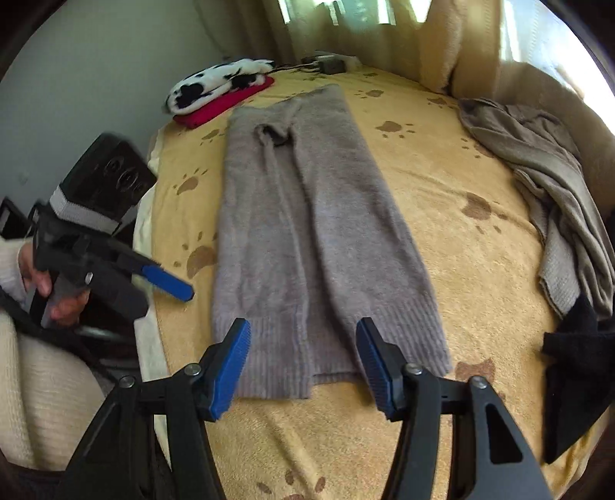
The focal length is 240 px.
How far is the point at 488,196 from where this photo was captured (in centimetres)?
22.9

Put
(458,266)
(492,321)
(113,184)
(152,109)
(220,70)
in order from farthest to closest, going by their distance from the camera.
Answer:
(152,109) → (220,70) → (458,266) → (492,321) → (113,184)

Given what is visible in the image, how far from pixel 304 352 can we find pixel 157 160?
1.858 feet

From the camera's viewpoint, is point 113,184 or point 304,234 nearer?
point 113,184

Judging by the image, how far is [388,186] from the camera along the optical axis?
10.50 inches

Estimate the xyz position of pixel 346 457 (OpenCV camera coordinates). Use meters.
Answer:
(0.034, 0.151, 0.135)

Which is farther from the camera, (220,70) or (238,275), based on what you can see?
(220,70)

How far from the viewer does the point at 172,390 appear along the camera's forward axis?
69 millimetres

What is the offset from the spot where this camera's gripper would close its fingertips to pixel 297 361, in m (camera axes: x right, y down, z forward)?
(-0.005, 0.044, 0.052)

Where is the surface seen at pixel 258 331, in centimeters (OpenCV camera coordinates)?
(-3.9, 6.1, 20.1)

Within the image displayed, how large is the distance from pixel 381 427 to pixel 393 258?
0.147 m

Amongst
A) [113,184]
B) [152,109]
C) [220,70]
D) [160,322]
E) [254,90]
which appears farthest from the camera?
[152,109]

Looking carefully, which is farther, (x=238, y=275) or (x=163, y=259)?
(x=163, y=259)

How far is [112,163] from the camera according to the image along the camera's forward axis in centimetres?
11.8

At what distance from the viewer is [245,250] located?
0.816ft

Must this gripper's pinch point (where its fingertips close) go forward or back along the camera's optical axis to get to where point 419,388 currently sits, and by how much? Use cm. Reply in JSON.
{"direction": "back", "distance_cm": 6.6}

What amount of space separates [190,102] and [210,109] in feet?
0.195

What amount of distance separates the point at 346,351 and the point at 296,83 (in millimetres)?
713

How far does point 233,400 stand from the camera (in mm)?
177

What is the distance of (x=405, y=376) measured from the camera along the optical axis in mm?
73

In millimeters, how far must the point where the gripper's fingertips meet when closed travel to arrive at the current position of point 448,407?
87

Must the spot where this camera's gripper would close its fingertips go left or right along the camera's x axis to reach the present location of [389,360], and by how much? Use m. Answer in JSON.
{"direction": "right", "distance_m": 0.032}

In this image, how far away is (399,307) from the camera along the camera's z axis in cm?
18.1

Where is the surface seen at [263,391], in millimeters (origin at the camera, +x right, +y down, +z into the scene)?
(-32, 106, 172)

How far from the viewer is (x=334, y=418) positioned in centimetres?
15.5

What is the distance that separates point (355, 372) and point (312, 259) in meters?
0.112

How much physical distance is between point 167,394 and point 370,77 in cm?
76.1
